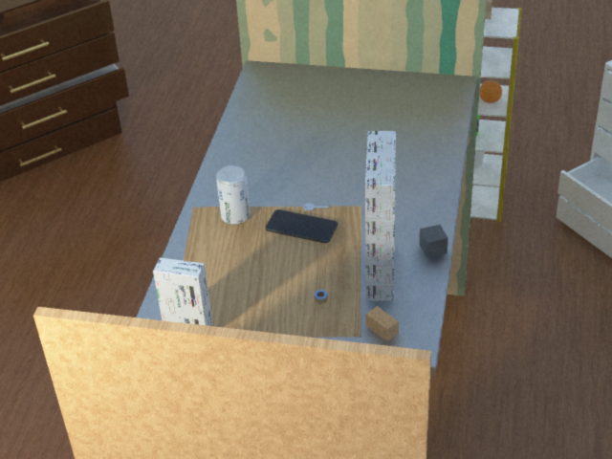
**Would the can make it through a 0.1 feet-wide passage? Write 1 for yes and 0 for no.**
0

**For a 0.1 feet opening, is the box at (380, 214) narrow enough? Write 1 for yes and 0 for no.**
0

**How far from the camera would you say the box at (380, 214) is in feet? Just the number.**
7.0

